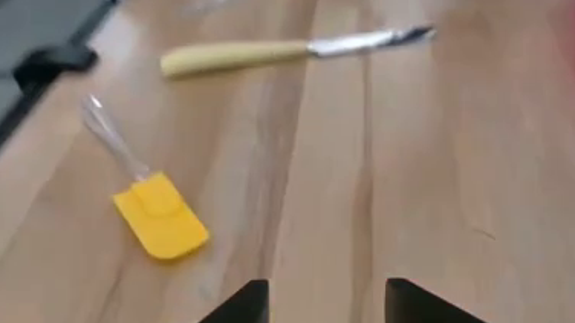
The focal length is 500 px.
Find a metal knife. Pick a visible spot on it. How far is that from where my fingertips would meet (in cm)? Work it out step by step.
Where the fingertips would meet: at (325, 298), depth ~ 10.9 cm
Metal knife: at (211, 57), depth ~ 35.9 cm
Ahead = object depth - fingertip depth = 35.9 - 10.9 = 25.0 cm
Right of the fingertips ~ -5.8 cm
Down from the fingertips ~ -13.1 cm
Straight-line distance = sqrt(ahead**2 + right**2 + down**2) = sqrt(25.0**2 + (-5.8)**2 + (-13.1)**2) = 28.8 cm
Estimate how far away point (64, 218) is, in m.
0.27
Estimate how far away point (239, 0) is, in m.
0.44
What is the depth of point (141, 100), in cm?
34.0
